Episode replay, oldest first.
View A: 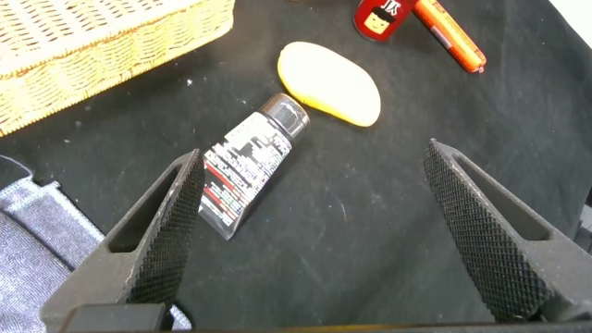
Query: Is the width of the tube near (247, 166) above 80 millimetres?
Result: No
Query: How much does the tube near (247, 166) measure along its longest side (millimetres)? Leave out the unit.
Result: 130
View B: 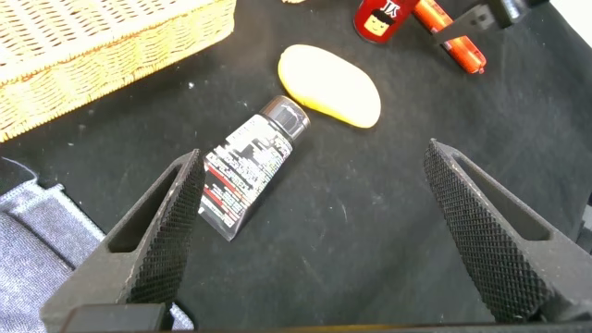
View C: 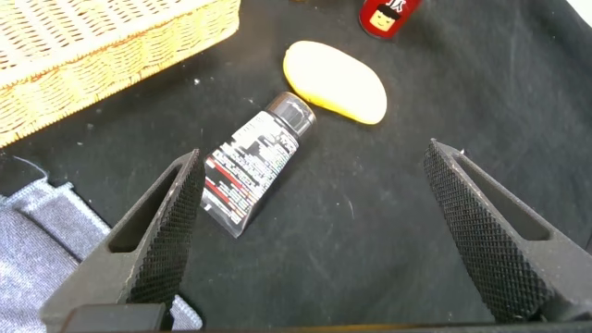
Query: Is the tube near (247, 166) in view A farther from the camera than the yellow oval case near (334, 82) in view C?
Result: No
